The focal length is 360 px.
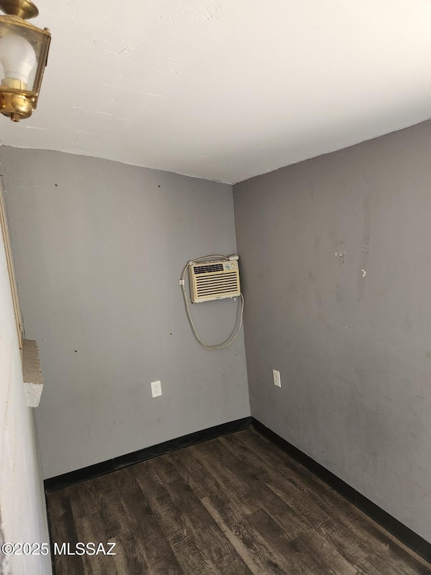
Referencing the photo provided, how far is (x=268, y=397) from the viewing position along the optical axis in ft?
8.58

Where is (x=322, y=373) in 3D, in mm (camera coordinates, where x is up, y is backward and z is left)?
(-493, -2082, -614)

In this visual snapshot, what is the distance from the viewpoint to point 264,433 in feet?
8.79

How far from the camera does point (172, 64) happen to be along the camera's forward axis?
3.54ft

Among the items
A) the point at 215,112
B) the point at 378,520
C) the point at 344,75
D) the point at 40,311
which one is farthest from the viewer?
the point at 40,311

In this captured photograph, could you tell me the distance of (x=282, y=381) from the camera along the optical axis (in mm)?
2439

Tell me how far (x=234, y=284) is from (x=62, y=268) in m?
1.16

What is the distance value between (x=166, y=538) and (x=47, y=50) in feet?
6.69

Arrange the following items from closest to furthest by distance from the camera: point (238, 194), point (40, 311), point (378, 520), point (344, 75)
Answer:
point (344, 75), point (378, 520), point (40, 311), point (238, 194)

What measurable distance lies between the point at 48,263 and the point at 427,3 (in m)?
2.03

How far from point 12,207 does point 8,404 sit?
1.79 m

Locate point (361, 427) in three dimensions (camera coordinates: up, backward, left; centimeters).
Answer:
(-72, -187, -75)

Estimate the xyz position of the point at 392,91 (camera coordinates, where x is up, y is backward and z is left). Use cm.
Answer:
(65, -121, -59)

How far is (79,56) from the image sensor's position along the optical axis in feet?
3.40

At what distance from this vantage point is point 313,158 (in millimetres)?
1970

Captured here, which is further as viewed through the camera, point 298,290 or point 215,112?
point 298,290

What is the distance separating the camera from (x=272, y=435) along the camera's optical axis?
8.53 feet

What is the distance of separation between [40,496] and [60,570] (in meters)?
0.41

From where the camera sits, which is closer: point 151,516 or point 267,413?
point 151,516

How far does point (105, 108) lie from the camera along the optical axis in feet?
4.65

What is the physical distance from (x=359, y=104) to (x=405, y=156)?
353 millimetres

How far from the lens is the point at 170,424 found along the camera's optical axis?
2.57 metres

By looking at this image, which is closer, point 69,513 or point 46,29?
point 46,29
